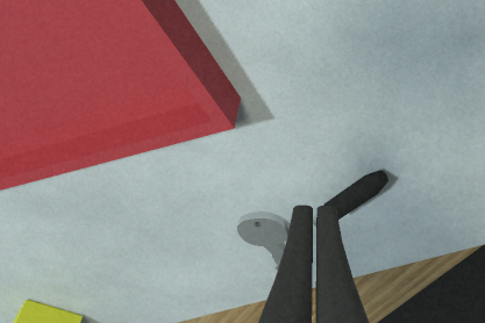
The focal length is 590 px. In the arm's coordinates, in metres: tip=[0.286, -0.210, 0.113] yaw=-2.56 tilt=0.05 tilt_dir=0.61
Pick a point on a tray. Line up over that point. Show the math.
Tray: at (68, 65)
Where the gripper would land: (330, 0)
Offset right in the picture: about -0.091 m
Offset up in the picture: about -0.027 m
Picture right, in the arm's axes = (cos(yaw), sin(yaw)) = (cos(-2.56), sin(-2.56)) = (-0.836, -0.549)
Picture up, in the arm's axes = (-sin(yaw), cos(yaw)) = (0.549, -0.836)
Move = offset right * picture right + offset up * picture up = -0.091 * (-0.836, -0.549) + (-0.027) * (0.549, -0.836) = (0.061, 0.073) m
Goal = tip + move = (0.286, -0.210) + (0.061, 0.073) = (0.347, -0.137) m
Distance to move = sqrt(0.061^2 + 0.073^2) = 0.095 m
Lined up to begin with (within 0.02 m)? 0.095 >= 0.02, so no
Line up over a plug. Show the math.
Plug: at (357, 193)
Where the gripper would land: (330, 0)
Offset right in the picture: about 0.013 m
Offset up in the picture: about -0.085 m
Picture right, in the arm's axes = (cos(yaw), sin(yaw)) = (cos(-2.56), sin(-2.56)) = (-0.836, -0.549)
Picture up, in the arm's axes = (-sin(yaw), cos(yaw)) = (0.549, -0.836)
Move = offset right * picture right + offset up * picture up = 0.013 * (-0.836, -0.549) + (-0.085) * (0.549, -0.836) = (-0.058, 0.064) m
Goal = tip + move = (0.286, -0.210) + (-0.058, 0.064) = (0.228, -0.146) m
Distance to move = sqrt((-0.058)^2 + 0.064^2) = 0.086 m
Lined up to begin with (within 0.02 m)? 0.086 >= 0.02, so no
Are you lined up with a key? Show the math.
Key: at (264, 232)
Where the gripper would land: (330, 0)
Offset right in the picture: about -0.028 m
Offset up in the picture: about -0.124 m
Picture right, in the arm's axes = (cos(yaw), sin(yaw)) = (cos(-2.56), sin(-2.56)) = (-0.836, -0.549)
Picture up, in the arm's axes = (-sin(yaw), cos(yaw)) = (0.549, -0.836)
Move = offset right * picture right + offset up * picture up = -0.028 * (-0.836, -0.549) + (-0.124) * (0.549, -0.836) = (-0.045, 0.119) m
Goal = tip + move = (0.286, -0.210) + (-0.045, 0.119) = (0.241, -0.091) m
Distance to move = sqrt((-0.045)^2 + 0.119^2) = 0.127 m
Lined up (within 0.02 m)? 0.127 >= 0.02, so no
